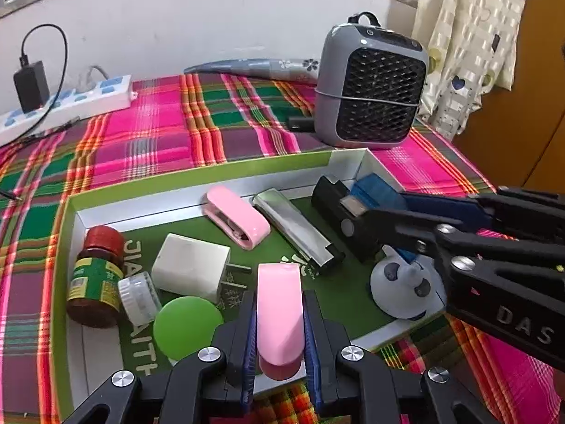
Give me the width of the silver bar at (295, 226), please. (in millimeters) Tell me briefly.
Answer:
The width of the silver bar at (295, 226) is 21 mm.
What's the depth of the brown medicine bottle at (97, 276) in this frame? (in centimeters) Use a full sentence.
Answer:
Looking through the camera, the brown medicine bottle at (97, 276) is about 12.7 cm away.
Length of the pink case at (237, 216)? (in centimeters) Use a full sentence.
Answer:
The physical length of the pink case at (237, 216) comes to roughly 4.9 cm.
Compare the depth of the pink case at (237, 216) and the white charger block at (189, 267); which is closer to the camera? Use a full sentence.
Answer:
Out of the pink case at (237, 216) and the white charger block at (189, 267), closest to the camera is the white charger block.
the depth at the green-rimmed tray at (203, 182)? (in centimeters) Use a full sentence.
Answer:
From the lens, the green-rimmed tray at (203, 182) is about 19.5 cm away.
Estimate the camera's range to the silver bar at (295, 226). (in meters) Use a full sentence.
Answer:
The silver bar at (295, 226) appears at a camera distance of 0.193 m.
